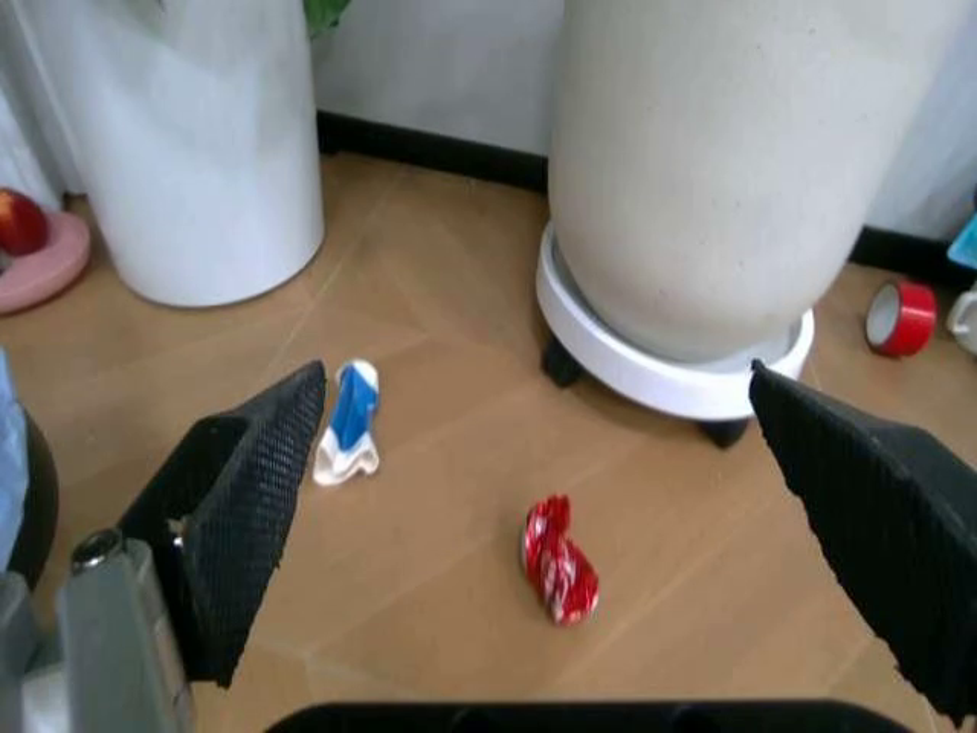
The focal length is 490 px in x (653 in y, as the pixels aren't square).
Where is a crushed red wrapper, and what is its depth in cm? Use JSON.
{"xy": [561, 573], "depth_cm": 48.9}
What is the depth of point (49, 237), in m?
0.81
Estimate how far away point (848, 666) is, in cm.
49.7
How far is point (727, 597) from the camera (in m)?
0.53
